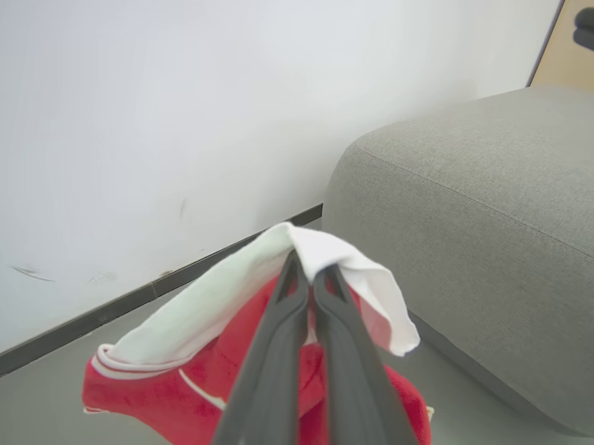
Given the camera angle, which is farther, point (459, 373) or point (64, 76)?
point (459, 373)

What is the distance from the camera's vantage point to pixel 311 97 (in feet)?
2.227

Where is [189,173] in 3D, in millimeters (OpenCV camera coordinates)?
(-206, -93, 590)

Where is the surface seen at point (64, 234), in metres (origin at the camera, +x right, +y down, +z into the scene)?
(-0.377, 0.020, 0.502)

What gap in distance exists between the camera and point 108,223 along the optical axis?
540 millimetres

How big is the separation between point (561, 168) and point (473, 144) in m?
0.120

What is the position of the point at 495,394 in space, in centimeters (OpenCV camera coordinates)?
(34.4, 30.1, 50.0)

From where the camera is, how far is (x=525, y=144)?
440 mm

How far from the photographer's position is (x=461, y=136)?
47.2 cm

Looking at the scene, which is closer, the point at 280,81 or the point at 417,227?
the point at 417,227

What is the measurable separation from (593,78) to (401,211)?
165.3 cm

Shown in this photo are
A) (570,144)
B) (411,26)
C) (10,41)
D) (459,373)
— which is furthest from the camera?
(411,26)

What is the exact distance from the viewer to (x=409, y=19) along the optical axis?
0.729m

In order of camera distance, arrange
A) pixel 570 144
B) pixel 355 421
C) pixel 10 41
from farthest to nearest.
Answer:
pixel 570 144 > pixel 10 41 > pixel 355 421

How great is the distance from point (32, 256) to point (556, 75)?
6.882ft

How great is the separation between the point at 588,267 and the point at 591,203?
0.284 feet

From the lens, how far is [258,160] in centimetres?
67.5

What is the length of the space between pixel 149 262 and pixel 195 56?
0.401 meters

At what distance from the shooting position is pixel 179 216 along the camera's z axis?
62.2 centimetres

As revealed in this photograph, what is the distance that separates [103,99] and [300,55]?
368 millimetres

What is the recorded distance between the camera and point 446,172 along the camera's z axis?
41.2 centimetres

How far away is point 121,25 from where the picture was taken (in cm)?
41.1

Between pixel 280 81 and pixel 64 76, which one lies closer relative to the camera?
pixel 64 76
